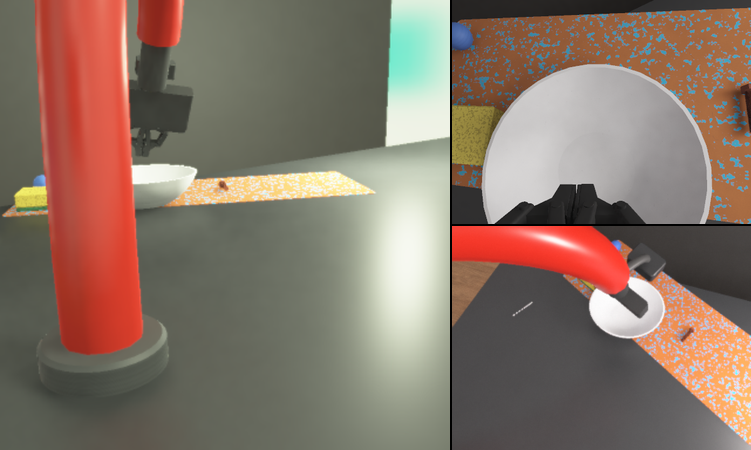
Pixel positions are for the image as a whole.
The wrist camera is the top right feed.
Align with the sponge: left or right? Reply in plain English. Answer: Pretty sure it's left.
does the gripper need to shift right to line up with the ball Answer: No.
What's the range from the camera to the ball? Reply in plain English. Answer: Depth: 0.229 meters.
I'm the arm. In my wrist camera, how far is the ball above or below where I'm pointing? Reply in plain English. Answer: About 0.115 meters up.
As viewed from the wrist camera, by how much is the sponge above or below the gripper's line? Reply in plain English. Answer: Offset is 0.011 meters up.
